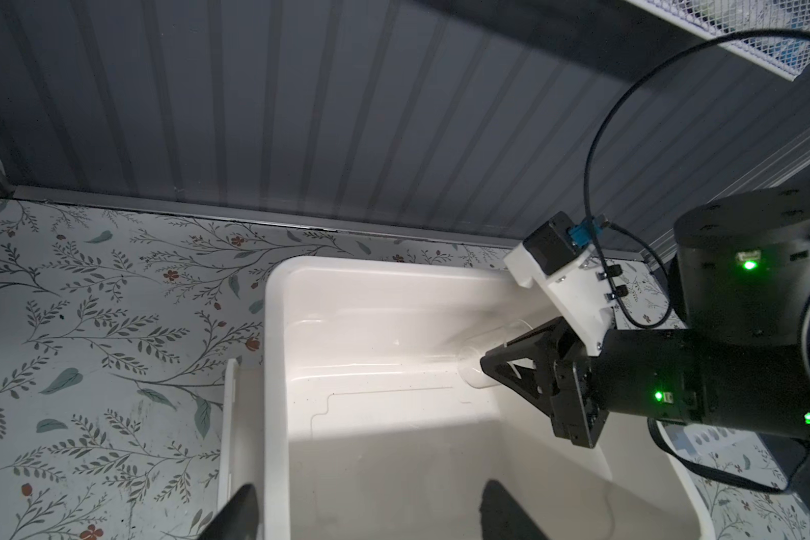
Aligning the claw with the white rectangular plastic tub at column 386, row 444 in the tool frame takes 2 centimetres right and 22 centimetres down.
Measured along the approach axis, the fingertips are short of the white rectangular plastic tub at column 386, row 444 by 22 centimetres.
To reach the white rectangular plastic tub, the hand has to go right.
